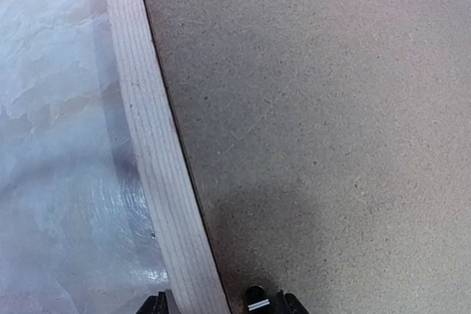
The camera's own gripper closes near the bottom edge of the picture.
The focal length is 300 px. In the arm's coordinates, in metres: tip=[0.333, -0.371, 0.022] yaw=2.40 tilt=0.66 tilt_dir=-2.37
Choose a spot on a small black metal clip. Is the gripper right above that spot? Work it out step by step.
Small black metal clip: pixel (259, 306)
Spot straight below the gripper: (220, 308)
Gap right in the image ≈ 0.014 m
Gap up in the image ≈ -0.001 m
Image right, in the arm's axes = (cos(yaw), sin(yaw)) = (cos(2.40), sin(2.40)) = (-0.737, 0.675)
Image up, in the arm's axes = (-sin(yaw), cos(yaw)) = (-0.675, -0.737)
Move = gap right × image right + gap up × image up = 0.014 × (-0.737, 0.675) + (-0.001) × (-0.675, -0.737) = (-0.010, 0.010) m
New position = tip + move = (0.333, -0.371) + (-0.010, 0.010) = (0.323, -0.361) m
Length of the move = √((-0.010)² + 0.010²) = 0.014 m
Lined up (within 0.02 m)? 0.014 < 0.02, so yes
